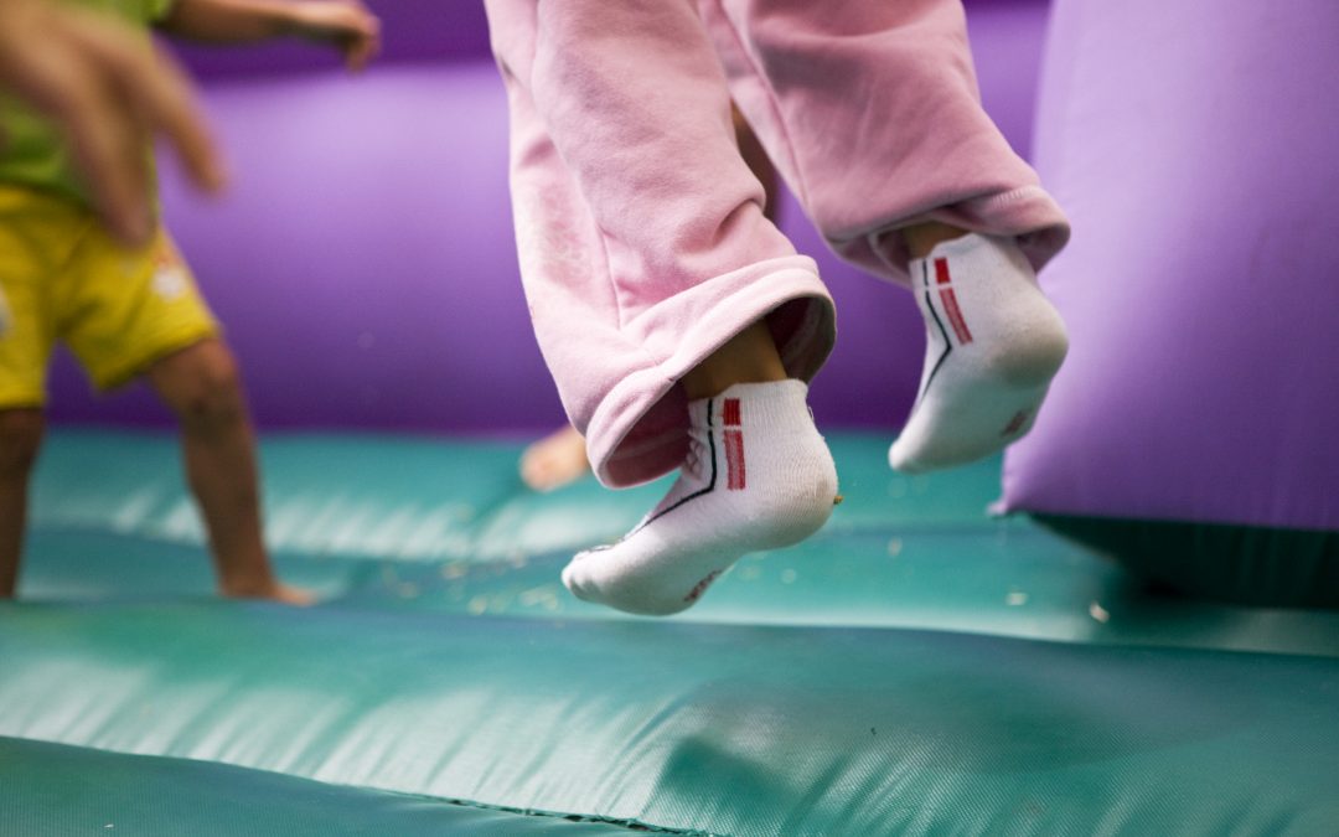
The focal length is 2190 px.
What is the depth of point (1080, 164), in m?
1.60
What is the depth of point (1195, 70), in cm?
153.0
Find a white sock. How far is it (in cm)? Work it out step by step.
Location: (718, 501)
Endpoints: (603, 603), (812, 418)
Size in pixels = sqrt((812 - 603)^2 + (603 - 418)^2) = 279 px
Actual size: about 15.5 cm
Distance = focal length * actual size / size in pixels = 2190 * 15.5 / 279 = 121.7 cm
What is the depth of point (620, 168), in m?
1.23
